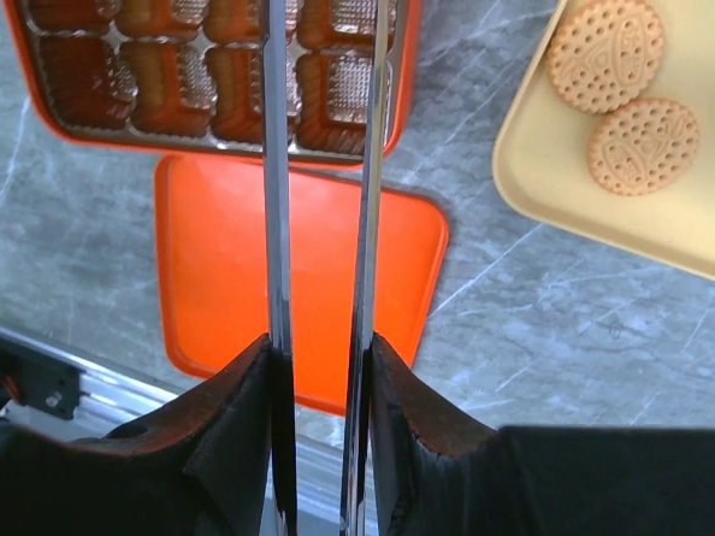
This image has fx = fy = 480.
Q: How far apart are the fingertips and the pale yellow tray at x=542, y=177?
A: Roughly 174 millimetres.
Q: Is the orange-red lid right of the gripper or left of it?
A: Left, judging by the image.
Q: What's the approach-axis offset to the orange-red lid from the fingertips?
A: About 154 millimetres along the axis.
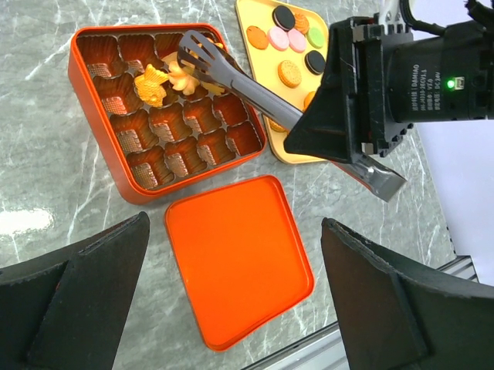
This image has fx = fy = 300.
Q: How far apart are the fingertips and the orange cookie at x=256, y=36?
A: Roughly 449 millimetres.
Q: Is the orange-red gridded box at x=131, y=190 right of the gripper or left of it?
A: Left, judging by the image.
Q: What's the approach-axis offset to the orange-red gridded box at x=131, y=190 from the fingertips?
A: About 109 millimetres along the axis.
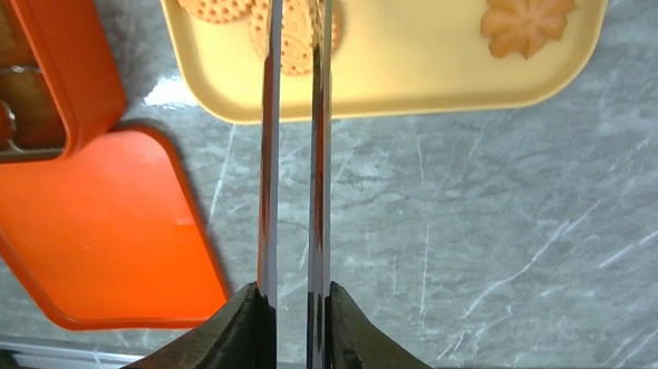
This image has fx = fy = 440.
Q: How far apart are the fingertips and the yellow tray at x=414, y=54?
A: Roughly 165 millimetres.
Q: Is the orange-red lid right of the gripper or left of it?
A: Left, judging by the image.
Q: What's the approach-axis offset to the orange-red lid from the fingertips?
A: About 147 millimetres along the axis.
